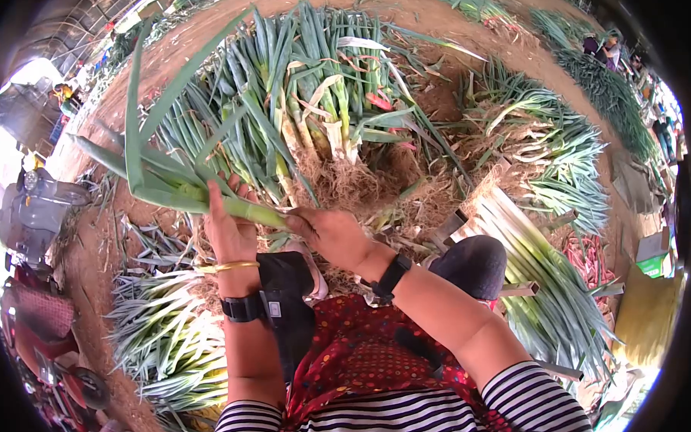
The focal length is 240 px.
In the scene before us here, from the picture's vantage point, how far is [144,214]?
3.263 ft

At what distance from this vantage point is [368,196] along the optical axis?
0.706 metres

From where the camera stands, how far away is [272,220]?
32.0 cm

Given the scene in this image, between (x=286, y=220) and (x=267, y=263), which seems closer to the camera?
(x=286, y=220)

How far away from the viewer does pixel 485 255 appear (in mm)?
412

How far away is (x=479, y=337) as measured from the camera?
23.3 centimetres

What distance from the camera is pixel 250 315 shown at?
278mm

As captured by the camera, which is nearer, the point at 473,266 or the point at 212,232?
the point at 212,232

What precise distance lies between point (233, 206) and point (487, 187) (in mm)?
640

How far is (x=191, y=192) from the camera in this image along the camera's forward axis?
285 mm

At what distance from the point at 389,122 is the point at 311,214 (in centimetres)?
56.9

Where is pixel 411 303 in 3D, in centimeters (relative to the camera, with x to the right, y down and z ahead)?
(8.7, 11.3, 28.3)

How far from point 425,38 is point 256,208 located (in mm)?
1723

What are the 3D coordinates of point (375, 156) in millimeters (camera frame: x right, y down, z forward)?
(103, -201, 770)

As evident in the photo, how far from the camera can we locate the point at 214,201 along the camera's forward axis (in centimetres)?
27.8

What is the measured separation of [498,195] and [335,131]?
0.575m

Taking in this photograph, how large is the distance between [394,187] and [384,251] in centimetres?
54.2

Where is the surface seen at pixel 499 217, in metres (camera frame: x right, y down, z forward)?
(0.483, 0.005, 0.622)

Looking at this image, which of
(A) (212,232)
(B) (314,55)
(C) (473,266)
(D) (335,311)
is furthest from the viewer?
(B) (314,55)

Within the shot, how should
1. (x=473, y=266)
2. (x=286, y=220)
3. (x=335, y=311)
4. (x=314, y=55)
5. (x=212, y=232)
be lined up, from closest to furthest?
(x=212, y=232) < (x=286, y=220) < (x=473, y=266) < (x=335, y=311) < (x=314, y=55)

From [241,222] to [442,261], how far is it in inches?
17.20

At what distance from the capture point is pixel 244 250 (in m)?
0.292

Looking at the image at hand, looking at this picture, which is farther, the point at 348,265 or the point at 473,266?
the point at 473,266
